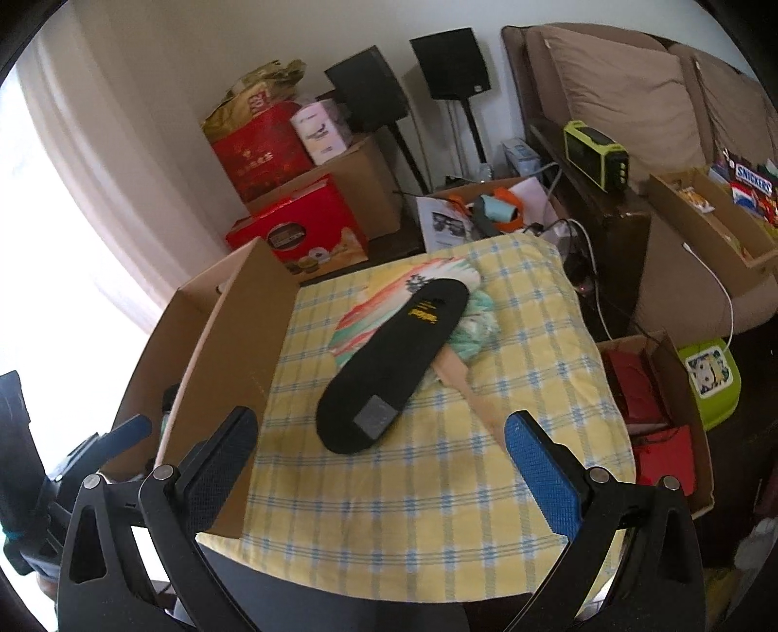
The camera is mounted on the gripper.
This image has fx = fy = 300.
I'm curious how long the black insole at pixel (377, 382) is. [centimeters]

22.1 cm

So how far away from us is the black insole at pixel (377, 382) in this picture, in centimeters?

28.9 cm

